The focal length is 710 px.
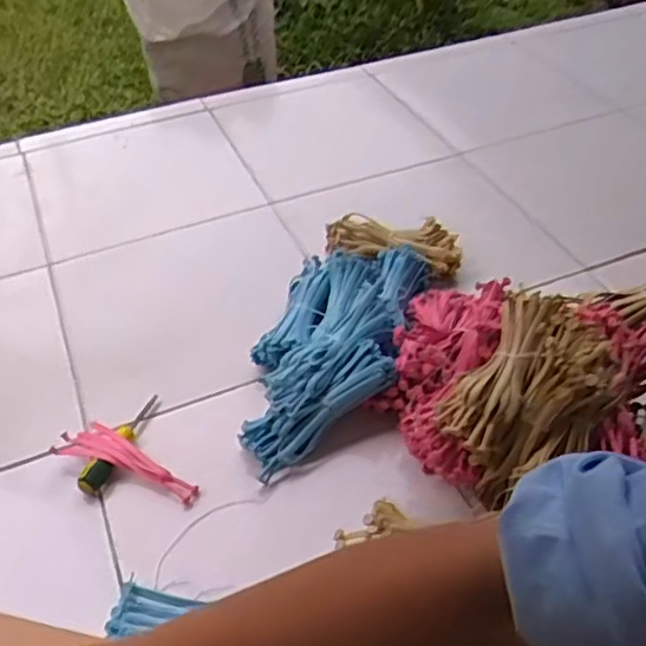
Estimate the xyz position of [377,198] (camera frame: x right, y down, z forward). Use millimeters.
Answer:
(101, -230, 1318)

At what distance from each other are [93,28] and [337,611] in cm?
242.7

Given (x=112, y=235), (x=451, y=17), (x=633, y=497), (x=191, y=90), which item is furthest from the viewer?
(x=451, y=17)

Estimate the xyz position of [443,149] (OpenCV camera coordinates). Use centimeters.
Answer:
(28.5, -41.0, 167.8)

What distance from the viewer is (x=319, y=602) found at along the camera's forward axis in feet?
1.041

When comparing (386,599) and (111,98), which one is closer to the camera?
(386,599)

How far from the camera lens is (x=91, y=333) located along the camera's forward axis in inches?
50.80

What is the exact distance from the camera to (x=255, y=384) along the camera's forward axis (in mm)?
910

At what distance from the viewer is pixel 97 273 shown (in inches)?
47.96

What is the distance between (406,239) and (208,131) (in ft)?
1.785

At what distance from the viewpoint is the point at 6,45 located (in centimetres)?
224.4

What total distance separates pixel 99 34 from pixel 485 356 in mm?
2026

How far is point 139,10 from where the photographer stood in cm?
162.4

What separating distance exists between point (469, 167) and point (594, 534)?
1126 millimetres

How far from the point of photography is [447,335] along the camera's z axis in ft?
2.867

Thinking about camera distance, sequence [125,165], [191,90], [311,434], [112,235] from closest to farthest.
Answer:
[311,434]
[125,165]
[112,235]
[191,90]

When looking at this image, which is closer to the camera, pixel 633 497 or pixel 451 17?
pixel 633 497

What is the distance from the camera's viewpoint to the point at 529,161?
132.7cm

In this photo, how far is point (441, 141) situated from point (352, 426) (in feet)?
3.242

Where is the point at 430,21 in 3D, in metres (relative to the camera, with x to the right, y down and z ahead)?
(0.353, -0.988, 2.326)

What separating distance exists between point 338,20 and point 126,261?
130.8 centimetres

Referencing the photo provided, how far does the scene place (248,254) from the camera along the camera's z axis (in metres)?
1.199

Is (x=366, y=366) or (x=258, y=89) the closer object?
(x=366, y=366)
